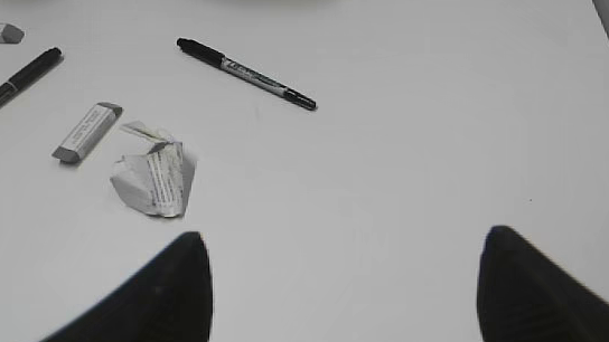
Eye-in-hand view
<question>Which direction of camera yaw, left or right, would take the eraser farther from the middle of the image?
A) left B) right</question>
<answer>B</answer>
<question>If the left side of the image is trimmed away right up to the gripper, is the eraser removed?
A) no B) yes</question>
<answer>B</answer>
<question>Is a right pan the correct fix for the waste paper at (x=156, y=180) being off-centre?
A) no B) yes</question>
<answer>A</answer>
